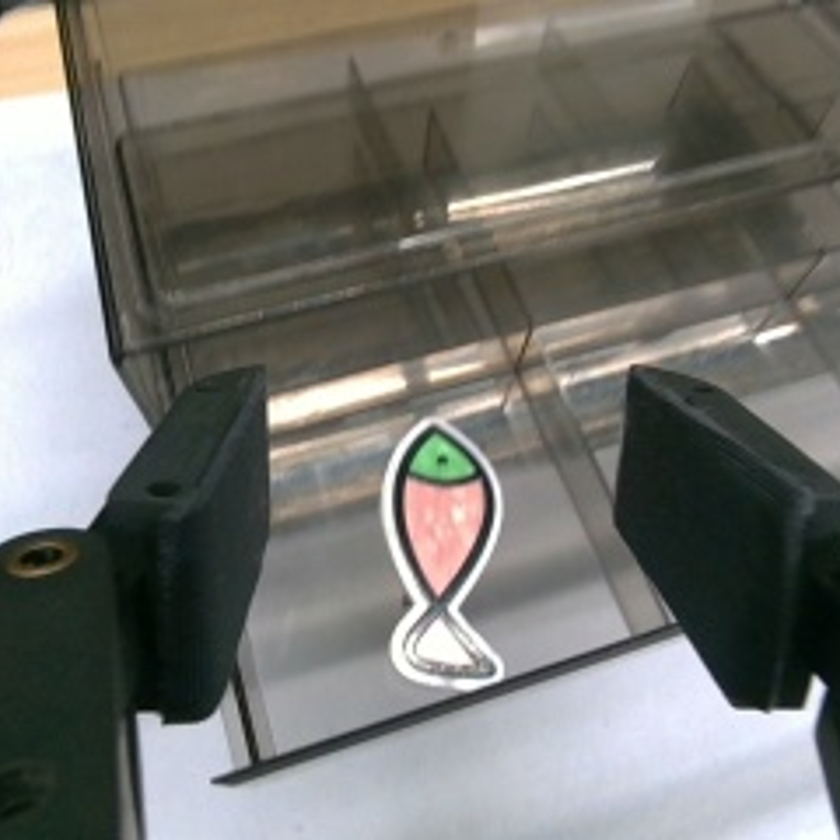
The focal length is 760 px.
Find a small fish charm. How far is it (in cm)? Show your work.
Position in the image: (439, 495)
Edge pixels: (393, 554), (488, 554)
Span in the image = 488 - 393 = 95 px
Physical span ≈ 1.8 cm
Depth = focal length * physical span / span in the image = 760 * 1.8 / 95 = 14.4 cm
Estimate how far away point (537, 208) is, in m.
0.16
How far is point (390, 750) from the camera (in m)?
0.20
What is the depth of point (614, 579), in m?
0.22
